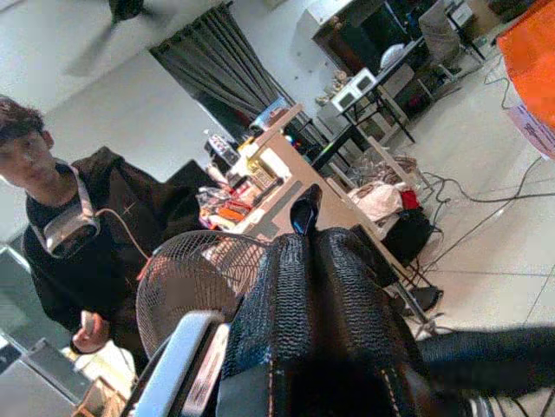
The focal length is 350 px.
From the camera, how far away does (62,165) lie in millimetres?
903

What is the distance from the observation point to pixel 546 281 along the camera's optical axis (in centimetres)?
107.8

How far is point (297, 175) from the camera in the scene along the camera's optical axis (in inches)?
59.89

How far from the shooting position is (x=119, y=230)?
911 mm

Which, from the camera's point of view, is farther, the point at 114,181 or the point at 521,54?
the point at 114,181

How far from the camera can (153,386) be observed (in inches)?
3.99

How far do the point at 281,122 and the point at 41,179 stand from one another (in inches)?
36.55

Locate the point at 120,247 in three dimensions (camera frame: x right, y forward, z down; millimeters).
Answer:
(-404, 912, 108)

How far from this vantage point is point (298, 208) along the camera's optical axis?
0.10 m

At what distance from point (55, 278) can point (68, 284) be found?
1.34 inches

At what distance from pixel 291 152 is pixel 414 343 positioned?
147.8 centimetres

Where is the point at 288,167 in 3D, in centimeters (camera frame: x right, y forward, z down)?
(5.4, 151.3, -16.5)

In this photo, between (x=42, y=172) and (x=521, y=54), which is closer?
(x=521, y=54)

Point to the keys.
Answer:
[303, 211]

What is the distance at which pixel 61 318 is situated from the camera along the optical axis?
954 mm

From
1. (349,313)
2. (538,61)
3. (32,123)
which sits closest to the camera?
(349,313)

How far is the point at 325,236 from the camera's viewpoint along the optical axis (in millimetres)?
91

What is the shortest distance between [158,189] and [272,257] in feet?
3.10
